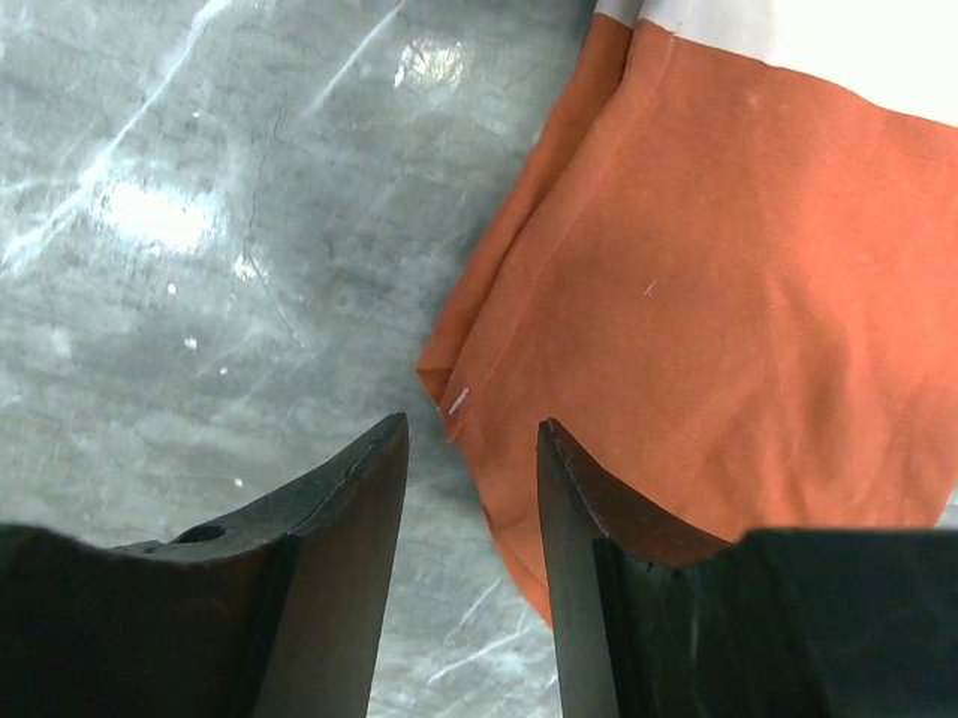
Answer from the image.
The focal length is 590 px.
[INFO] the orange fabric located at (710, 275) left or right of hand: right
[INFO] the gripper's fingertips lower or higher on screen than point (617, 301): lower
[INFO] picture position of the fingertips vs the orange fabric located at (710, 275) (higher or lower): lower
